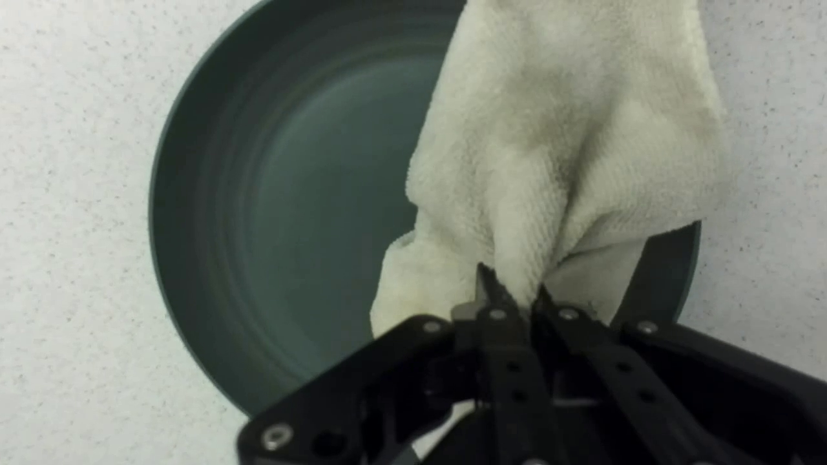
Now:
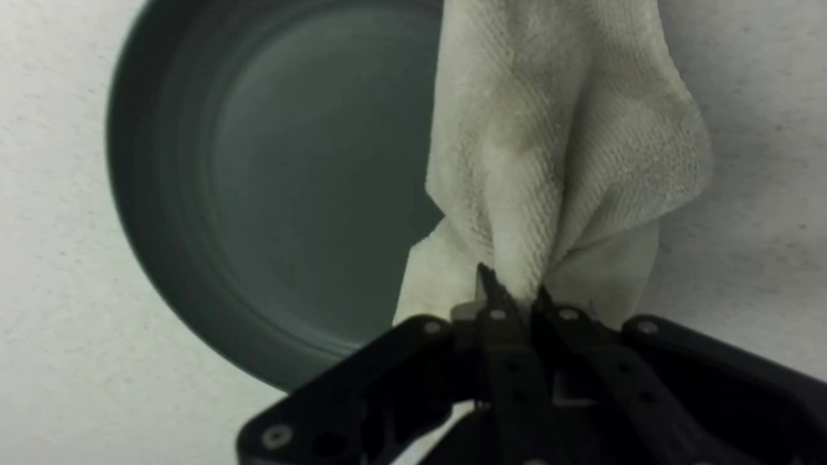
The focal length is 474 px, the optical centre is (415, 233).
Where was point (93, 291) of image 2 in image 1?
[15, 262]
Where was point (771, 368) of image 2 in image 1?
on the gripper
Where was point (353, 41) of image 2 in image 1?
[406, 77]
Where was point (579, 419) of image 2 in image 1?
on the gripper
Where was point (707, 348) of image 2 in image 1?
on the gripper
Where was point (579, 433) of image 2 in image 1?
on the gripper
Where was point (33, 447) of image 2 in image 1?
out of view
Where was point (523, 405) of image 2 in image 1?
on the gripper
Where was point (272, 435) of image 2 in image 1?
on the gripper
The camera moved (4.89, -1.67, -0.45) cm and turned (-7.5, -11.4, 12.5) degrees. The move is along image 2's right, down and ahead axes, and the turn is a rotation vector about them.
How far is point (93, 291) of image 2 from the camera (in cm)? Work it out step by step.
In image 1: (15, 262)
Lens distortion: small
Without the rotation = (15, 262) rotated by (7.5, 11.4, -12.5) degrees = (164, 265)
Shift in x = 164 - 93 = 71 px
Pixels from centre = 164 - 415 = -251 px
Depth = (focal length · move right - pixels from centre · move ahead) / shift = (474 · 4.89 - (-251) · (-0.45)) / 71 = (2317.86 - 112.95) / 71 = 2204.91 / 71 = 31.1 cm
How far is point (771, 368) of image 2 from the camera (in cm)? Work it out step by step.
In image 1: it moves with the camera, so can't triangulate
Depth by eye ≈ 10.4 cm
